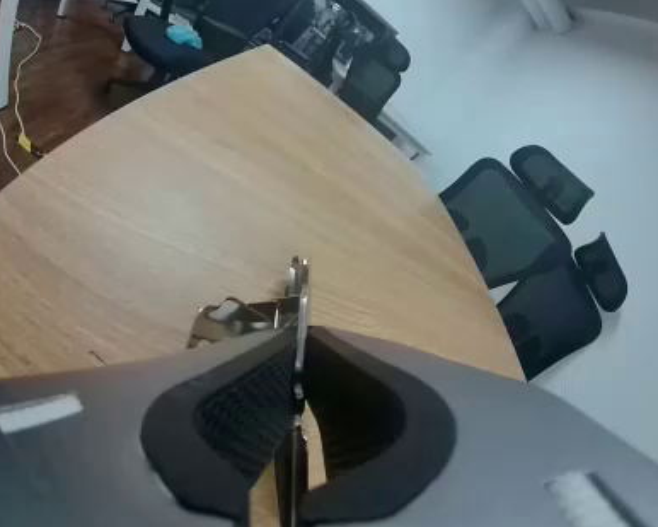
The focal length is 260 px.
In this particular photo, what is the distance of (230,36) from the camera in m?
0.630

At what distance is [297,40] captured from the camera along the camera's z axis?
1618 millimetres

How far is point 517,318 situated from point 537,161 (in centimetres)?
50.9

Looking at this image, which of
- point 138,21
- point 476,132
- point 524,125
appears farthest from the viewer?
point 476,132

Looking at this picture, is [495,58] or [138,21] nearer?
[138,21]

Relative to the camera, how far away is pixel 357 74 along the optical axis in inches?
39.73

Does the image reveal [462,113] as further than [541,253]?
Yes

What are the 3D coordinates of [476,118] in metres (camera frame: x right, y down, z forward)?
(0.938, -0.857, 1.317)

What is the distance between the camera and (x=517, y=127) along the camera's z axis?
3.592 ft

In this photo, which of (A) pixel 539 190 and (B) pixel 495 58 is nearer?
(A) pixel 539 190

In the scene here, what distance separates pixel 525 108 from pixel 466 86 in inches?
20.79

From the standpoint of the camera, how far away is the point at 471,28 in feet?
4.165

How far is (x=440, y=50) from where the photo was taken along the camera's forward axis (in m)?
1.417

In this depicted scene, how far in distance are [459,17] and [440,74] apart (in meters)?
0.461

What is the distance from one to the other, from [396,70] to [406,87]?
698 mm

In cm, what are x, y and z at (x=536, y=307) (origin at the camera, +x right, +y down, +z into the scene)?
(68.3, 17.1, 74.4)

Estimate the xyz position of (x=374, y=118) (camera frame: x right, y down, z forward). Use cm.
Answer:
(26.4, -79.5, 127.0)

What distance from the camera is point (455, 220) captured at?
783 millimetres

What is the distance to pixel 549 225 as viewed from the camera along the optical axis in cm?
61.6

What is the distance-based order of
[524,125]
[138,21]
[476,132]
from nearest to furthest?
[138,21] → [524,125] → [476,132]

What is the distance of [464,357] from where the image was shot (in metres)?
0.294

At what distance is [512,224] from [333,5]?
203.7 centimetres

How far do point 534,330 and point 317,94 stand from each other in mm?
995
